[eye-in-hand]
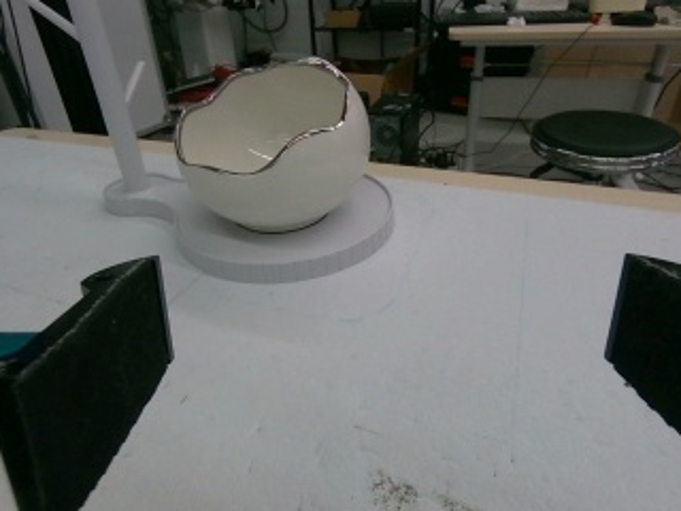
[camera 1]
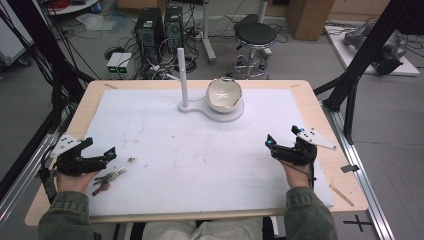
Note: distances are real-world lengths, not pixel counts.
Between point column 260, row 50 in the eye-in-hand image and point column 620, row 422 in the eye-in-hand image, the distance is 335.1 centimetres.
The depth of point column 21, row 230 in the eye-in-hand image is 37.2 centimetres.
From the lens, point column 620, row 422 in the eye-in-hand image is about 20.0 centimetres away.
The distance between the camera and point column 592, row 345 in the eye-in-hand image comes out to 23.9 centimetres.
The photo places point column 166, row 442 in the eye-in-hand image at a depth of 20.1 centimetres.
